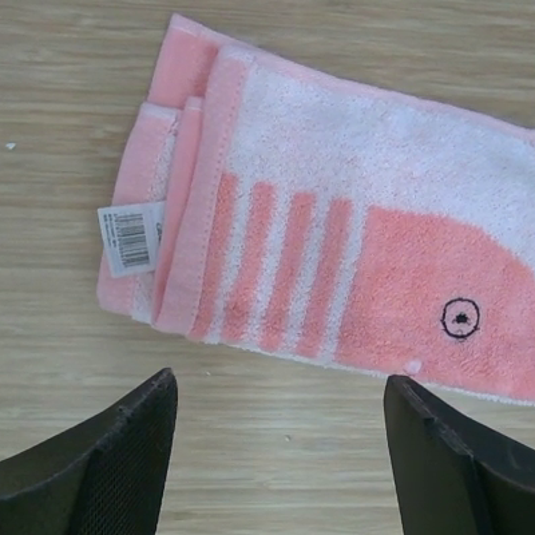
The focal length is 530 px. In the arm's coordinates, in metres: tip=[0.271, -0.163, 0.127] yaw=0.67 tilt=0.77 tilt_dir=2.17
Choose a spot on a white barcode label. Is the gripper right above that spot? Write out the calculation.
White barcode label: pixel (130, 228)
Spot straight below the gripper: (272, 341)
Offset right in the picture: about -0.065 m
Offset up in the picture: about 0.052 m
Picture right, in the arm's axes = (cos(yaw), sin(yaw)) = (cos(0.67), sin(0.67)) = (0.784, 0.621)
Picture up, in the arm's axes = (-sin(yaw), cos(yaw)) = (-0.621, 0.784)
Move = offset right * picture right + offset up * picture up = -0.065 * (0.784, 0.621) + 0.052 * (-0.621, 0.784) = (-0.083, 0.000) m
Goal = tip + move = (0.271, -0.163) + (-0.083, 0.000) = (0.188, -0.163) m
Distance to move = sqrt((-0.083)^2 + 0.000^2) = 0.083 m
Lined up (within 0.02 m)? 0.083 >= 0.02, so no
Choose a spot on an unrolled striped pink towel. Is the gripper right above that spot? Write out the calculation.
Unrolled striped pink towel: pixel (363, 228)
Spot straight below the gripper: (272, 341)
Offset right in the picture: about 0.041 m
Offset up in the picture: about 0.052 m
Picture right, in the arm's axes = (cos(yaw), sin(yaw)) = (cos(0.67), sin(0.67)) = (0.784, 0.621)
Picture up, in the arm's axes = (-sin(yaw), cos(yaw)) = (-0.621, 0.784)
Move = offset right * picture right + offset up * picture up = 0.041 * (0.784, 0.621) + 0.052 * (-0.621, 0.784) = (0.000, 0.066) m
Goal = tip + move = (0.271, -0.163) + (0.000, 0.066) = (0.271, -0.097) m
Distance to move = sqrt(0.000^2 + 0.066^2) = 0.066 m
Lined up (within 0.02 m)? 0.066 >= 0.02, so no
